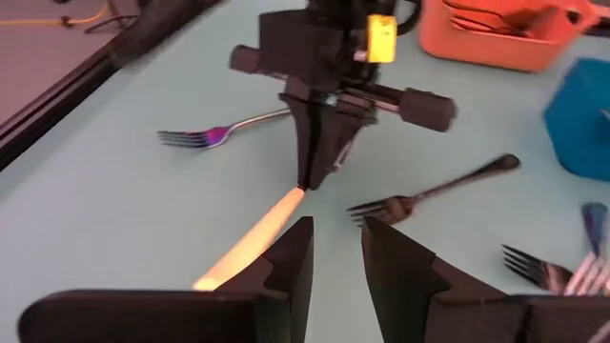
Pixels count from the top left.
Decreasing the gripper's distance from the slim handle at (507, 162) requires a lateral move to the right.
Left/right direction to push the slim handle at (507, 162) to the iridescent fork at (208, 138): left.
